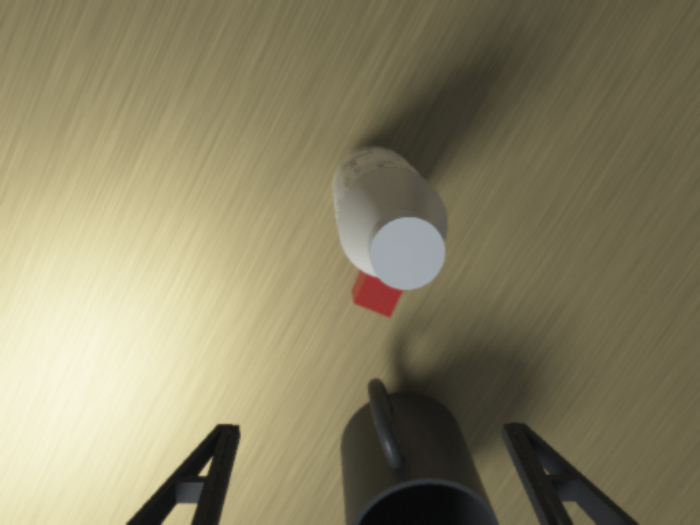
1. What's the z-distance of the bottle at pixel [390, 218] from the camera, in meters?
Approximately 0.253 meters
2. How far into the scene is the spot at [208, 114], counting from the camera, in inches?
Approximately 15.0 inches
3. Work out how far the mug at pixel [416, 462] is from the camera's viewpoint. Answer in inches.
Approximately 14.2 inches
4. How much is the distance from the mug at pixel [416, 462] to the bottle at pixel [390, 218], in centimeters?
Approximately 17.2 centimeters
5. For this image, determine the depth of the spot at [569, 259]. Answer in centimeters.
Approximately 41.9 centimeters
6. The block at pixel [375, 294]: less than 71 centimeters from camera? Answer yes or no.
Yes
